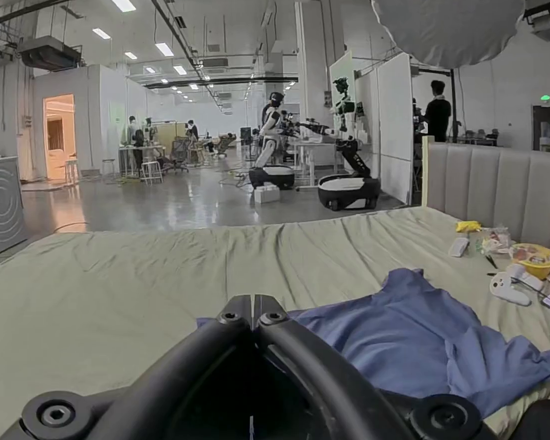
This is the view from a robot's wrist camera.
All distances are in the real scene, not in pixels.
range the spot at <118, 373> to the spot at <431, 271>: 852 millimetres
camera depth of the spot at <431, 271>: 794 millimetres
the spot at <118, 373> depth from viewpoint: 434 millimetres
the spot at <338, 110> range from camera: 2971 millimetres
